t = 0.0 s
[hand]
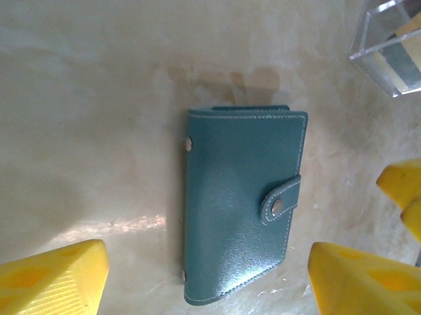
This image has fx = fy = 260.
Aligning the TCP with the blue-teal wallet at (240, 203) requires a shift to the right.
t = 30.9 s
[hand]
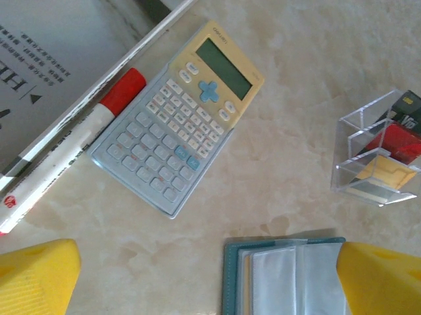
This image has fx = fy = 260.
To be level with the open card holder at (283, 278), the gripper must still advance 10.6 cm.
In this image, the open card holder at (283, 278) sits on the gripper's right.
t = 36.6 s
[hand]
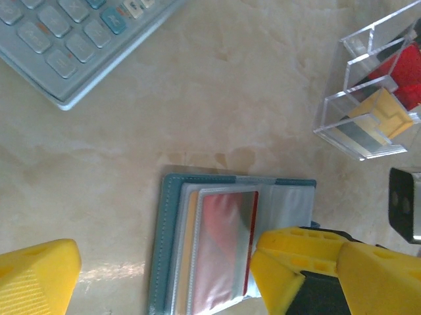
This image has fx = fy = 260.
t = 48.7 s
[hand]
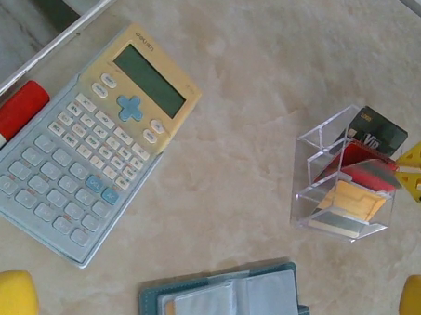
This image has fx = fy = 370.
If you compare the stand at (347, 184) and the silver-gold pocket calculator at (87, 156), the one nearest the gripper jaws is the silver-gold pocket calculator.
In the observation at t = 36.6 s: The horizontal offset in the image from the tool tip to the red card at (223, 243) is 1.1 cm to the right.
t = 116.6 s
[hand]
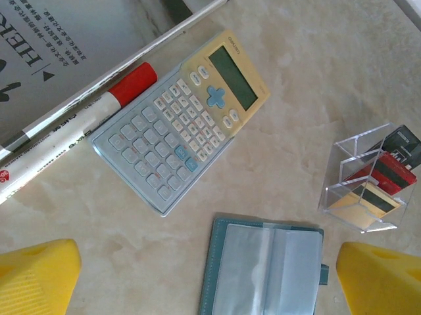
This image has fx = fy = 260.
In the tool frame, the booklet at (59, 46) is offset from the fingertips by 8.4 cm to the left, 6.6 cm up and 8.8 cm forward.
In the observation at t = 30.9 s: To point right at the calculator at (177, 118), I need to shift 2.4 cm to the left and 1.1 cm up.
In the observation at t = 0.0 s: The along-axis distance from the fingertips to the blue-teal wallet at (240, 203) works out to 4.2 cm.
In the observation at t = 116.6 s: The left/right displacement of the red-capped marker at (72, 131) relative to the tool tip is 8.9 cm to the left.
